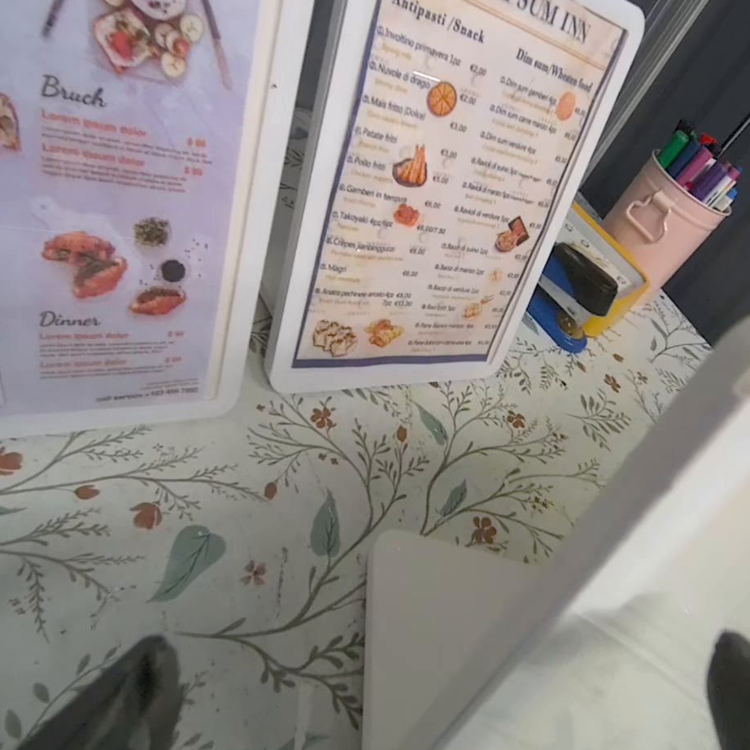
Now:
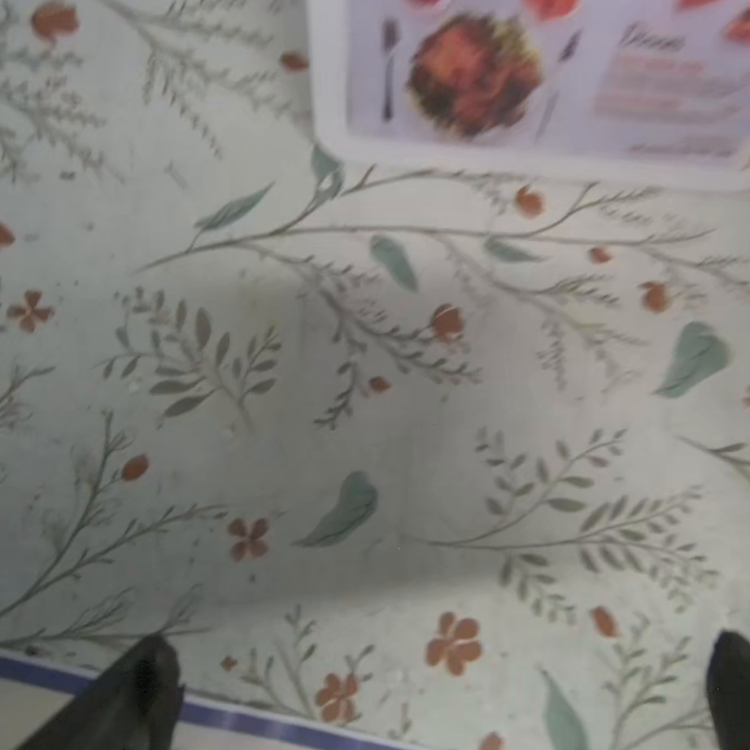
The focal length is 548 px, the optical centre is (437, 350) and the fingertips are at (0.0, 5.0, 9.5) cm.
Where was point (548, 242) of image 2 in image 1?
[26, 492]
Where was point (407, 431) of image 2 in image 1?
out of view
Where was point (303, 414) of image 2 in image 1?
out of view
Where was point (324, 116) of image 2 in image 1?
out of view
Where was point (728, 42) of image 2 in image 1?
[138, 316]
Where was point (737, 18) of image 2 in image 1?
[134, 301]
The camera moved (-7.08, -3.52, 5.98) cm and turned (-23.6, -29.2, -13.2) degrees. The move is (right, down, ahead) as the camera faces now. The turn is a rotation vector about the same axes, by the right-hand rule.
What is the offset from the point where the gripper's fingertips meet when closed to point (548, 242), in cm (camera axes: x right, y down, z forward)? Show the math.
Match in image 1: (26, 492)
Lens distortion: small
Corrected for the turn = (26, 492) rotated by (23.6, 29.2, 13.2) degrees = (369, 204)
Disparity in x = 369 − 548 = -179 px
Pixels from centre = 369 − 437 = -68 px
Depth = (focal length × move right − pixels from centre × move ahead) / disparity = (548 × (-7.08) − (-68) × 5.98) / (-179) = (-3879.84 − (-406.64)) / (-179) = -3473.2 / (-179) = 19.4 cm
Right of the camera ≈ 3.9 cm
Down from the camera ≈ -3.6 cm
From the fingertips = (right, down, depth) − fingertips = (3.9, -3.6, 19.4) − (0.0, 5.0, 9.5) = (3.9, -8.6, 9.9) cm
Between the fingers? no
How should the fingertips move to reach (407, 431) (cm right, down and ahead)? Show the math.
Match in image 1: out of view, so can't triangulate
Depth by eye ≈ 17.5 cm
Right of the camera ≈ -0.9 cm
Down from the camera ≈ 2.4 cm
From the fingertips = (right, down, depth) − fingertips = (-0.9, 2.4, 17.5) − (0.0, 5.0, 9.5) = (-0.9, -2.6, 8.0) cm
Between the fingers? no
